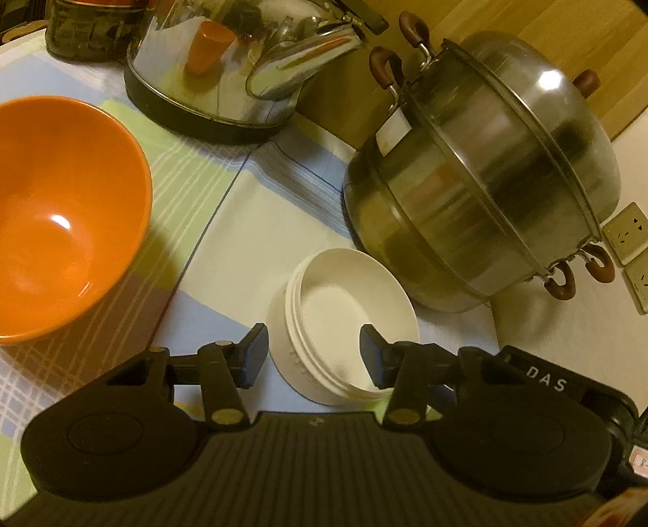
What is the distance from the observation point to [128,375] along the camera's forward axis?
7.5 cm

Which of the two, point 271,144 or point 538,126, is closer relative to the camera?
point 538,126

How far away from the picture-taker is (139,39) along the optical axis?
0.691 ft

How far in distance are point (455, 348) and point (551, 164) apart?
24.9 cm

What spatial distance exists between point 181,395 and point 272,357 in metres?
0.070

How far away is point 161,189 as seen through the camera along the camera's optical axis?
0.728 feet

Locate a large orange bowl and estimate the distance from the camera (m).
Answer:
(60, 219), 0.146 m

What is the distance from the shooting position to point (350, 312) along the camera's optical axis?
0.267 metres

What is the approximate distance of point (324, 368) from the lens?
17.1cm

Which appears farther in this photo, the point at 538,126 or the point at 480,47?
the point at 480,47

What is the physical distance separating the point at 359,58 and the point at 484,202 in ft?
0.896

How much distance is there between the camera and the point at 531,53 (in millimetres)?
168

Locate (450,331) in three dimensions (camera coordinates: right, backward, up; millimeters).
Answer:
(172, -352, -95)

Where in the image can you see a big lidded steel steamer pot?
[486,178]

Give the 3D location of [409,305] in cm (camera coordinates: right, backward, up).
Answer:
(7.3, -22.9, -3.8)

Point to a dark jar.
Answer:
(84, 32)

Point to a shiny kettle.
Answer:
[239,68]

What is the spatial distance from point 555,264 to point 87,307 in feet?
1.238

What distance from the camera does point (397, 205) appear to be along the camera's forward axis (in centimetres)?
26.9

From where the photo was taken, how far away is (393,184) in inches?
10.66
